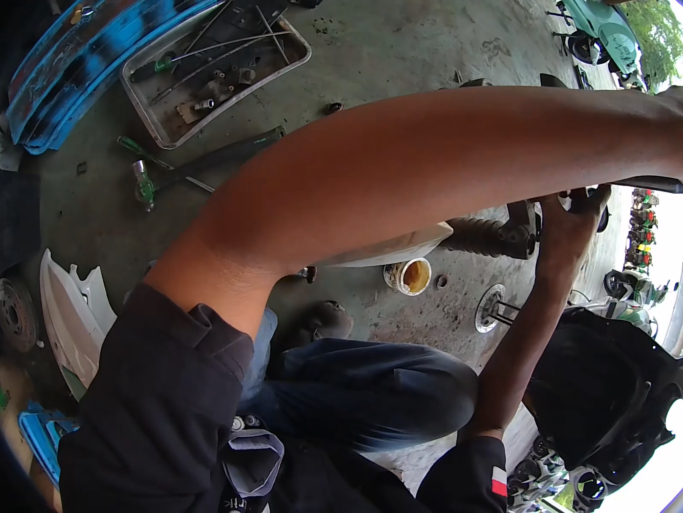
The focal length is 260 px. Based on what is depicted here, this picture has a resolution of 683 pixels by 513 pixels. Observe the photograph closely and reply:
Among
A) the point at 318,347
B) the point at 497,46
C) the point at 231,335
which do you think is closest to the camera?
the point at 231,335

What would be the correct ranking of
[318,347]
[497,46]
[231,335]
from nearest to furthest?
[231,335] → [318,347] → [497,46]

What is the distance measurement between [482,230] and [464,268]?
23.52 inches

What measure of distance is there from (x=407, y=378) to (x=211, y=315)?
0.287 metres

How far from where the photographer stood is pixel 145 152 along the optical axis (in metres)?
0.417

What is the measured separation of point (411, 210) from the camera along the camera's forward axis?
0.100 m

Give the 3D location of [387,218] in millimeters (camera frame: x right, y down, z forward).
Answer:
(18, -15, 103)

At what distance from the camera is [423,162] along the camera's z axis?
8.6cm

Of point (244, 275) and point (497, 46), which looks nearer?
point (244, 275)

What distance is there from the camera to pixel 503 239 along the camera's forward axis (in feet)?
0.879

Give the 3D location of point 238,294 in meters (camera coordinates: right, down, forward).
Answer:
(-0.048, 0.017, 0.116)

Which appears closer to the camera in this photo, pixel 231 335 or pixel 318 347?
pixel 231 335

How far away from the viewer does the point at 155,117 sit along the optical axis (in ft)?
1.332

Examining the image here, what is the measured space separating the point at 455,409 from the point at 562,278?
199 millimetres

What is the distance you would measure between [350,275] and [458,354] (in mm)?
668

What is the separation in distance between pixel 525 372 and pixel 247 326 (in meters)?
0.322

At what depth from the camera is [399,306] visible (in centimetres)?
76.5

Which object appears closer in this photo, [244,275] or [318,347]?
[244,275]

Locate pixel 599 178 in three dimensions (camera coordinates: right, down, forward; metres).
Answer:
(0.101, -0.031, 0.062)

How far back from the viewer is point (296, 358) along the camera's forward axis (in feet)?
1.780

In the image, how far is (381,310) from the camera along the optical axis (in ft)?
2.430

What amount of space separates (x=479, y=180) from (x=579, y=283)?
8.168ft

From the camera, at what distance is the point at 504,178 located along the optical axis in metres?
0.081
